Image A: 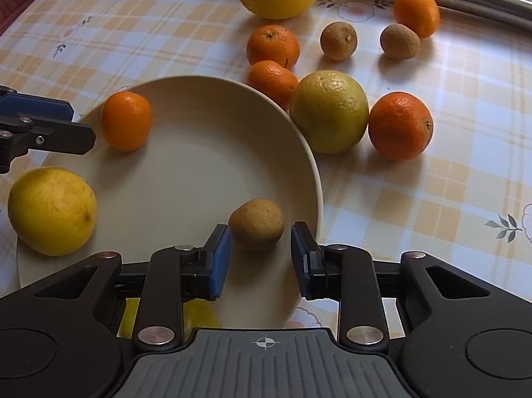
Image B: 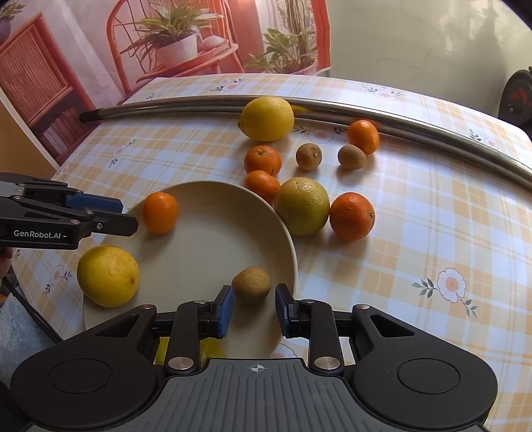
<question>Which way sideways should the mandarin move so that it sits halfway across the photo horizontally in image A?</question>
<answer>Right.</answer>
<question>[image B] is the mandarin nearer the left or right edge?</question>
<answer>Left.</answer>
